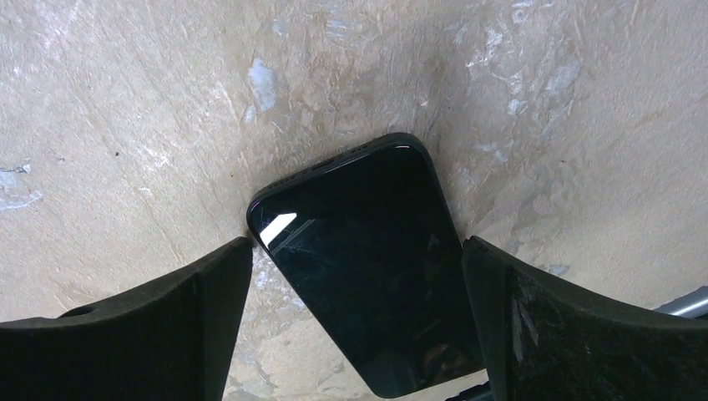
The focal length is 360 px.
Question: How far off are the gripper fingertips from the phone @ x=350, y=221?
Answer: 1.5 cm

